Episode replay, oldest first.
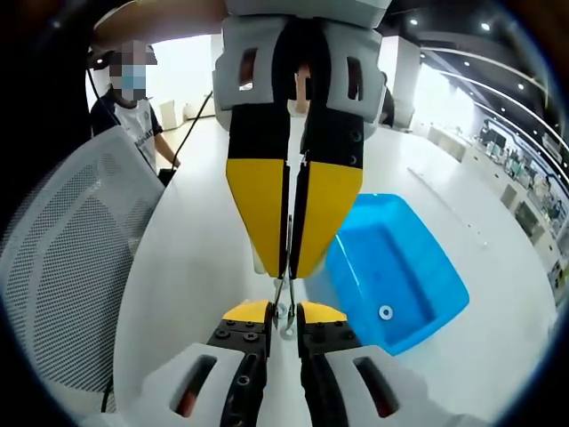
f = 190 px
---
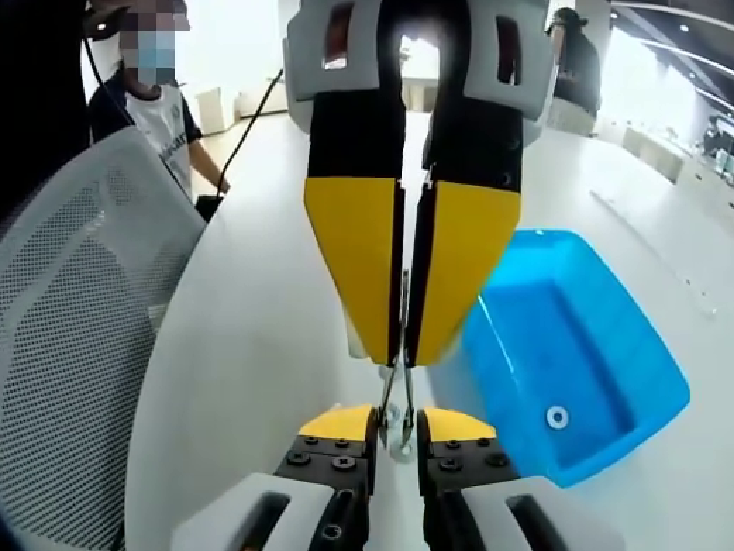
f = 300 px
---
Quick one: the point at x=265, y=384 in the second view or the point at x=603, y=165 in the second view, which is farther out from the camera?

The point at x=603, y=165 in the second view.

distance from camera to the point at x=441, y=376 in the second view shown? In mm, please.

Roughly 172mm.

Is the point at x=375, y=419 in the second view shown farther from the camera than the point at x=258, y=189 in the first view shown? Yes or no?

Yes.

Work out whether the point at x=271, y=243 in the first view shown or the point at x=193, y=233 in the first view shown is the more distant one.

The point at x=193, y=233 in the first view shown.

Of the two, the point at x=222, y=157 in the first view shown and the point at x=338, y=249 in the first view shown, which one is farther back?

The point at x=222, y=157 in the first view shown.

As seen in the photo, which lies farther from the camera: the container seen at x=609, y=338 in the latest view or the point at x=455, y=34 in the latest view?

The container seen at x=609, y=338 in the latest view.

